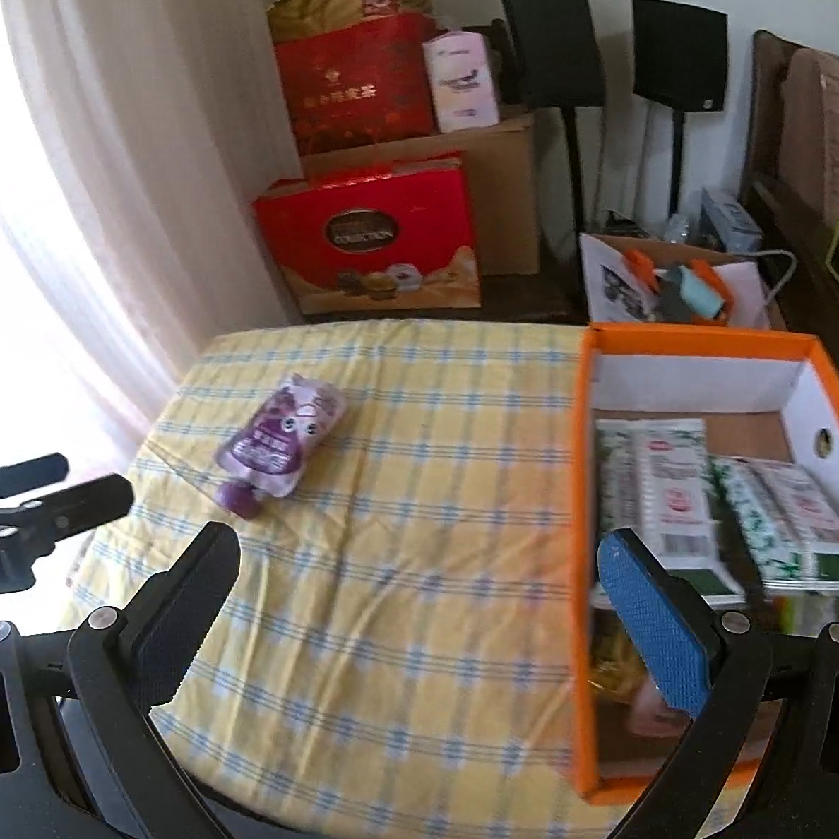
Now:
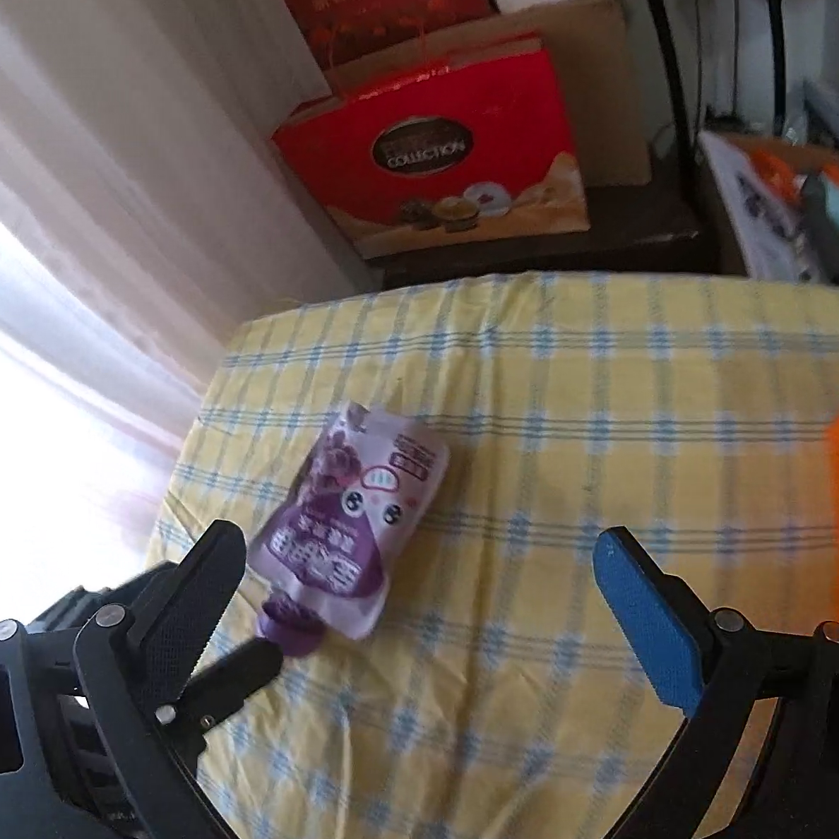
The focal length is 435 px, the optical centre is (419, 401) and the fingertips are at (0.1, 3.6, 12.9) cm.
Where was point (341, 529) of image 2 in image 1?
[279, 439]
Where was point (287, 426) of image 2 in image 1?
[246, 397]
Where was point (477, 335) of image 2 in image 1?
[372, 349]
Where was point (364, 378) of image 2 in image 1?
[301, 370]
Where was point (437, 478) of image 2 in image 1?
[338, 415]
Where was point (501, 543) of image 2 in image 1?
[372, 453]
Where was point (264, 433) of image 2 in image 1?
[229, 401]
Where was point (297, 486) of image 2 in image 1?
[254, 419]
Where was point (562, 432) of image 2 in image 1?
[414, 400]
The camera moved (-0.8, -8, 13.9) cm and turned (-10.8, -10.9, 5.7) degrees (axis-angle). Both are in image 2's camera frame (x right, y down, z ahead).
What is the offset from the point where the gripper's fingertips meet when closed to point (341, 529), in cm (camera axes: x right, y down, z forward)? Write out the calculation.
Match in image 1: (279, 439)
Lens distortion: small
With the camera's turn undone = (279, 439) rotated by (10.8, 10.9, -5.7) degrees = (366, 366)
Parallax in y = 366 - 529 = -163 px
Pixels from centre = 366 - 401 = -35 px
Depth = (focal length * move down - pixels from centre * move ahead) / parallax = (435 * (-8) - (-35) * 13.9) / (-163) = (-3480 - (-486.5)) / (-163) = -2993.5 / (-163) = 18.4 cm
Right of the camera ≈ -3.4 cm
Down from the camera ≈ 5.6 cm
From the fingertips = (right, down, depth) - fingertips = (-3.4, 5.6, 18.4) - (0.1, 3.6, 12.9) = (-3.5, 2.0, 5.5) cm
Would closing now pinch that exact spot? no
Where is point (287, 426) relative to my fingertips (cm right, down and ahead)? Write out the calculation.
Match in image 1: (246, 397)
Lens distortion: small
With the camera's turn undone = (246, 397) rotated by (10.8, 10.9, -5.7) degrees = (331, 329)
Parallax in y = 329 - 426 = -97 px
Pixels from centre = 329 - 401 = -72 px
Depth = (focal length * move down - pixels from centre * move ahead) / parallax = (435 * (-8) - (-72) * 13.9) / (-97) = (-3480 - (-1000.8)) / (-97) = -2479.2 / (-97) = 25.6 cm
Right of the camera ≈ -8.1 cm
Down from the camera ≈ 1.6 cm
From the fingertips = (right, down, depth) - fingertips = (-8.1, 1.6, 25.6) - (0.1, 3.6, 12.9) = (-8.2, -2.0, 12.7) cm
Would closing now pinch that exact spot? no
